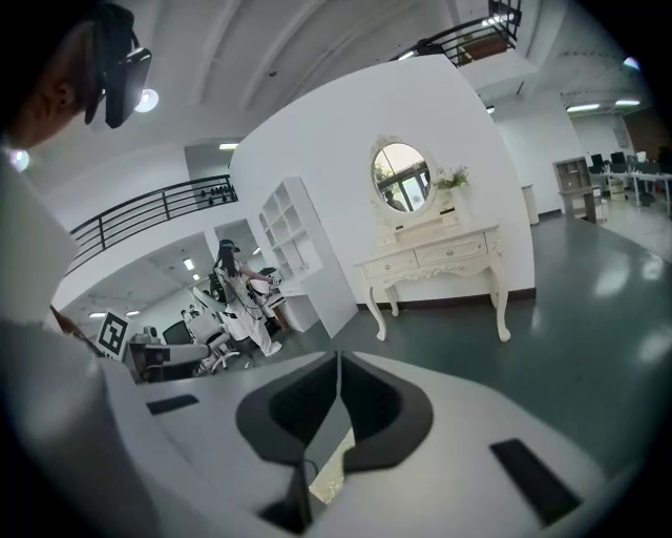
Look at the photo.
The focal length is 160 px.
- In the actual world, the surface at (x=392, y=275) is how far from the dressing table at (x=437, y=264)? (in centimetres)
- roughly 33 cm
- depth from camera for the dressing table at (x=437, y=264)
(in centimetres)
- roughly 86 cm
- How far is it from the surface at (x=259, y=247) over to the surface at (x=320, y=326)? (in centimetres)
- roughly 272 cm
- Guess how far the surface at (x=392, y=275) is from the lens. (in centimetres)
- roughly 110 cm
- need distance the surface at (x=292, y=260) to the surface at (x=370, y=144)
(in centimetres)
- roughly 197 cm
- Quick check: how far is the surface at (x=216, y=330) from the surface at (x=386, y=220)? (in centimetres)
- roughly 335 cm
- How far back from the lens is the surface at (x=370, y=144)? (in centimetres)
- roughly 119 cm
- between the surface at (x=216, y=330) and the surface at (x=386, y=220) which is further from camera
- the surface at (x=216, y=330)
